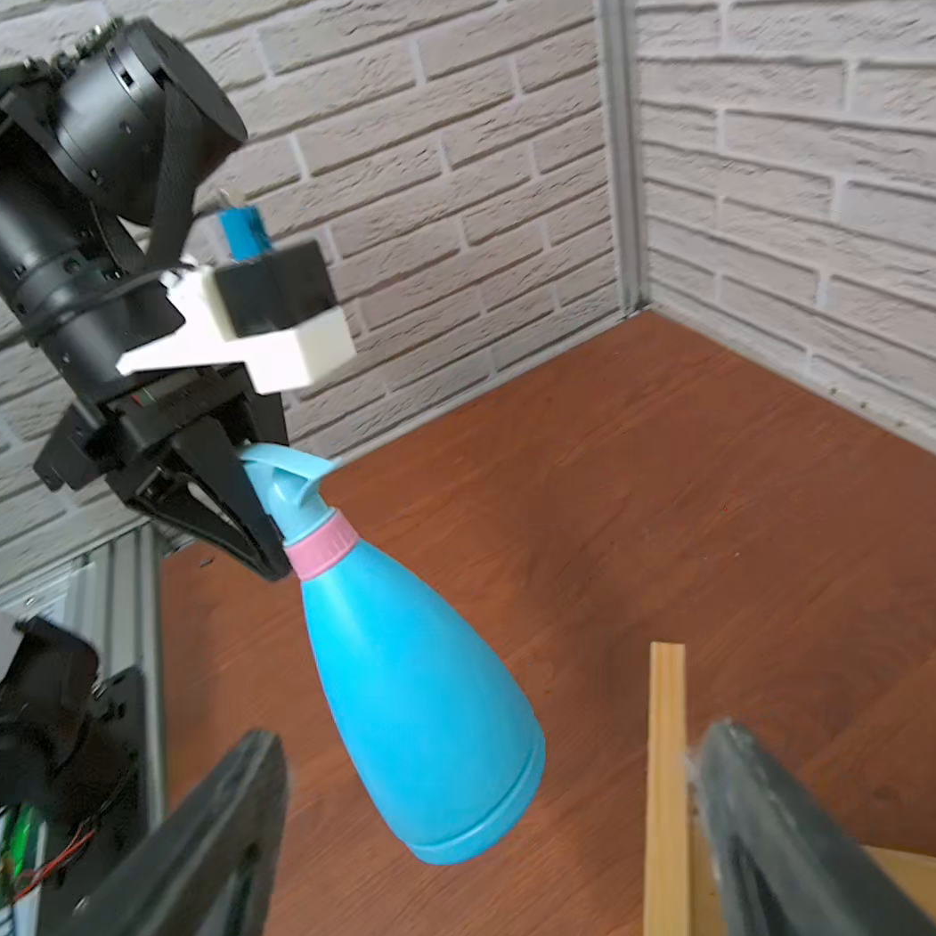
How long is it, the blue pressure sprayer at (x=424, y=695)?
(1) 28.2cm (2) 43.4cm (3) 18.3cm (4) 66.9cm
Answer: 3
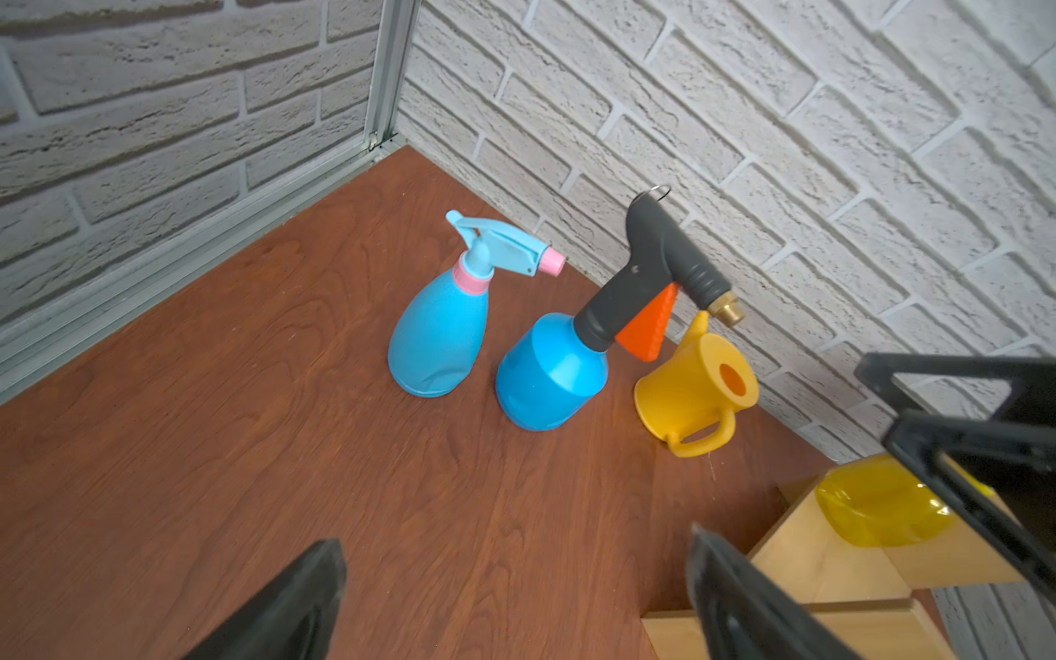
How long is it, the yellow watering can at (x=702, y=386)?
(1) 14.4cm (2) 6.6cm (3) 9.7cm (4) 4.4cm
Answer: 1
